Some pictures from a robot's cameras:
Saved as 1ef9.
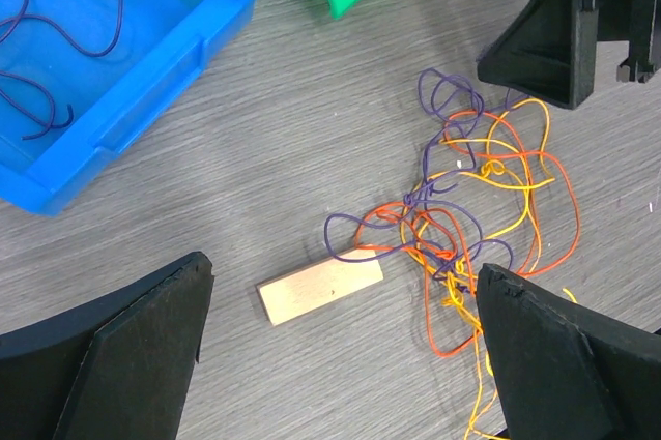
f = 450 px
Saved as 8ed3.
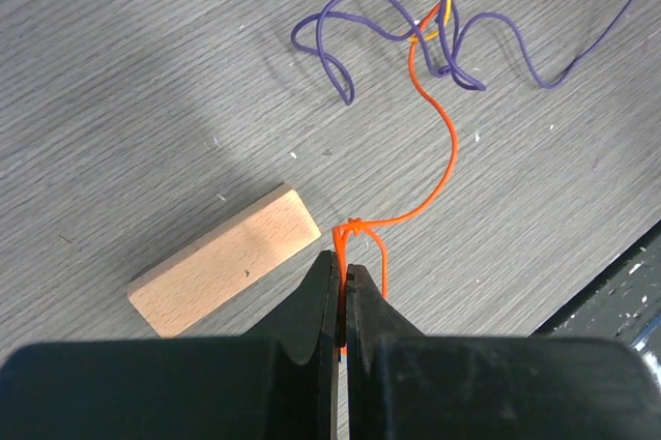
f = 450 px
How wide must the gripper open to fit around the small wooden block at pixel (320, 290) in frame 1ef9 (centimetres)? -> About 2.6 cm, judging by the image.
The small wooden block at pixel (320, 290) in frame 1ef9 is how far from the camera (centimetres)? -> 27.1 cm.
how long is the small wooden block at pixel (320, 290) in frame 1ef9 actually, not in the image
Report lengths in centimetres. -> Around 7.3 cm long.
